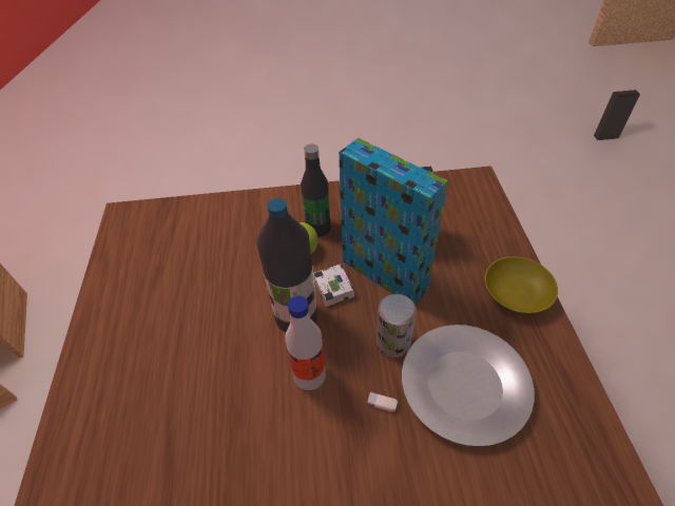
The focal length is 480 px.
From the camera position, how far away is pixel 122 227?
3.808ft

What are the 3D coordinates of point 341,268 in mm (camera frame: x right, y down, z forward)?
(8, 33, 1020)

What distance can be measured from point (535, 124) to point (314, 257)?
190.5 cm

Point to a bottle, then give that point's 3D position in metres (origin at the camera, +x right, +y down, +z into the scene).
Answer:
(315, 193), at (-0.046, -0.127, 1.015)

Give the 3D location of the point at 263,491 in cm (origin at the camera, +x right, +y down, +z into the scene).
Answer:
(-11.8, 38.0, 76.0)

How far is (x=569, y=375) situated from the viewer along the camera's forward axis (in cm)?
87.1

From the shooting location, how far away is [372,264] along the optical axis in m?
0.984

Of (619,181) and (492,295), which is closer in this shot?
(492,295)

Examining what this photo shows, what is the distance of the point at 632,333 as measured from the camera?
5.467 ft

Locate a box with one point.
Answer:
[389,218]

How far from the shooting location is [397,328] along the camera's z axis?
32.44 inches

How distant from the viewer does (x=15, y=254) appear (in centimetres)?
200.8

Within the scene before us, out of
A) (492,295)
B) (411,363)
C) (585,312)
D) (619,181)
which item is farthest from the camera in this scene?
(619,181)

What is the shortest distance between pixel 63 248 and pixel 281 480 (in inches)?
66.59

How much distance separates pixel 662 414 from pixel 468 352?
1001 mm

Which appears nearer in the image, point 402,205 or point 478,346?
point 402,205

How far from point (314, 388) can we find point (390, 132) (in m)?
1.869

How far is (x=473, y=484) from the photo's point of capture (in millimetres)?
757

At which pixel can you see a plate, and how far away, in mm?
[467,385], 861 mm

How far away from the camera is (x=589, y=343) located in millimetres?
1648
